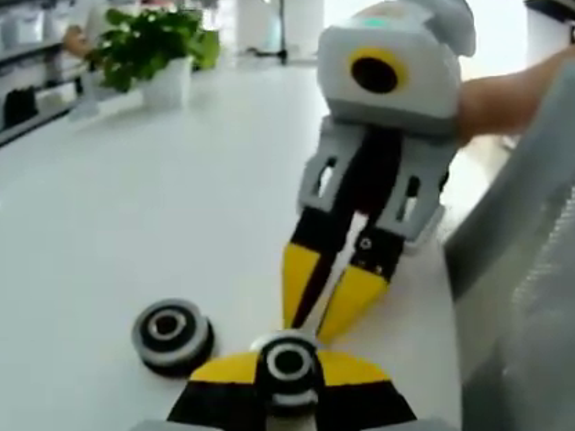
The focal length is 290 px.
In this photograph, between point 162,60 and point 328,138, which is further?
point 162,60

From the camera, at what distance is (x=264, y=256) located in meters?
0.21

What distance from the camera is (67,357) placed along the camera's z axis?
0.412 ft

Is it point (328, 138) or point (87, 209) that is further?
point (87, 209)

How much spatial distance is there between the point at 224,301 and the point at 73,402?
4.54 inches

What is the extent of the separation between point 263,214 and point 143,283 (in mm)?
120

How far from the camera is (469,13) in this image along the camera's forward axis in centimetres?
9.8

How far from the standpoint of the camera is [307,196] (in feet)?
0.54

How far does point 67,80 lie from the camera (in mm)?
1987

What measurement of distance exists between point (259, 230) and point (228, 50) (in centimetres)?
459.7

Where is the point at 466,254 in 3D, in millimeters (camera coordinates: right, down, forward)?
(139, 31, 197)

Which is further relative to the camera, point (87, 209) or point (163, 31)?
point (163, 31)

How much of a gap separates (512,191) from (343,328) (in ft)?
0.53

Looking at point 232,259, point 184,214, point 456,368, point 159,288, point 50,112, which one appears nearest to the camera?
point 456,368

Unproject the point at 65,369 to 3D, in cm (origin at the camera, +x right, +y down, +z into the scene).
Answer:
(-13.1, 9.1, 11.8)

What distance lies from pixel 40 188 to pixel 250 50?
2032 mm

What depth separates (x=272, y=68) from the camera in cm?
165.0

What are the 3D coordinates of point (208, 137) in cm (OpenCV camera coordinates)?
(-12.9, -12.8, 45.6)

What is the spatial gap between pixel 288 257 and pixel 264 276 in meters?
0.05

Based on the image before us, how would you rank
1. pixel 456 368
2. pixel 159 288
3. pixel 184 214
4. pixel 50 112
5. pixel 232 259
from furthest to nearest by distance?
pixel 50 112, pixel 184 214, pixel 232 259, pixel 159 288, pixel 456 368

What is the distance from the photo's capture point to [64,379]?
0.370 ft

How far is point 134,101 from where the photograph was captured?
0.88 meters

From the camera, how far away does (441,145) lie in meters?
0.14
